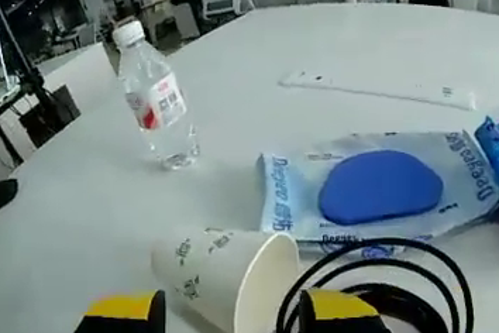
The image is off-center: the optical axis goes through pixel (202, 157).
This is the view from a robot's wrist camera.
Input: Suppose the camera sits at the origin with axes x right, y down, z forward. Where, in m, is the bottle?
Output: -0.073, -0.066, 0.301
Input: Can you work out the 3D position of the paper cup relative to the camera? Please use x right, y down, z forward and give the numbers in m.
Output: 0.005, 0.067, 0.167
